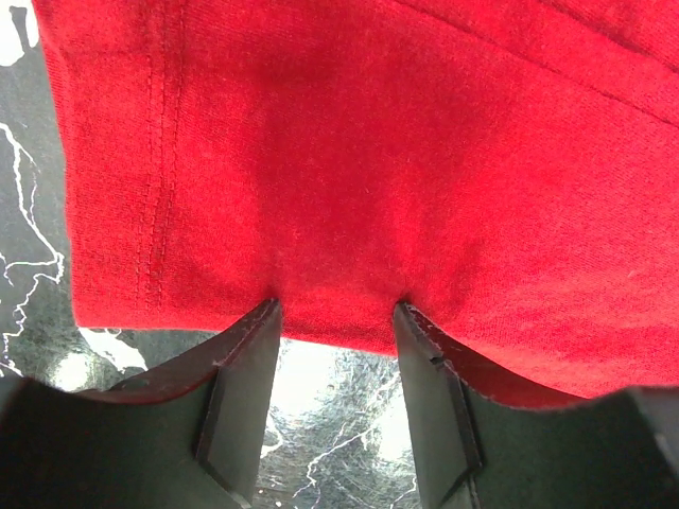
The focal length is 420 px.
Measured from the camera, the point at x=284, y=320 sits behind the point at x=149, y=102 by 1.6 inches.
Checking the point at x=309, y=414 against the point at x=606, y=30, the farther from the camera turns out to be the point at x=309, y=414.
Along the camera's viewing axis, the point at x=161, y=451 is 2.2 inches out.
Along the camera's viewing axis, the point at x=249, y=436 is 4.0 inches out.
